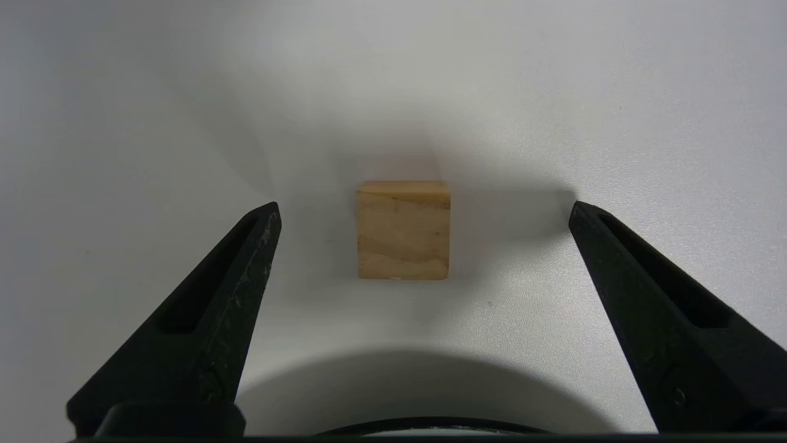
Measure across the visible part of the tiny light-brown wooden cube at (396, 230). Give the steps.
Actual size: about 2.5 cm
Edge pixels: (356, 230), (450, 230)
Size in the image = 450 - 356 = 94 px
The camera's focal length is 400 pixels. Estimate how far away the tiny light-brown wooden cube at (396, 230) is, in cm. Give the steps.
Distance = focal length * actual size / size in the image = 400 * 2.5 / 94 = 10.6 cm
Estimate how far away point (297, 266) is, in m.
0.142
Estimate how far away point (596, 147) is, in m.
0.126
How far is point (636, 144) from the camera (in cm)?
12.5
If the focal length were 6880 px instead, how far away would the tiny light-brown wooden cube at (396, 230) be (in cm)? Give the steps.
Distance = focal length * actual size / size in the image = 6880 * 2.5 / 94 = 183.0 cm
